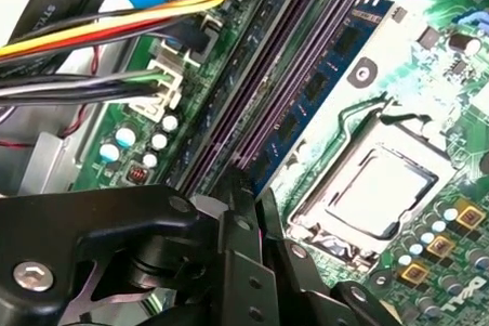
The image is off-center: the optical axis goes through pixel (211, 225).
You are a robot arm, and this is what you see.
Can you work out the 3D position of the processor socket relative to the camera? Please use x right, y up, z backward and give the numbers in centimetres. (7.6, 2.3, -18.1)
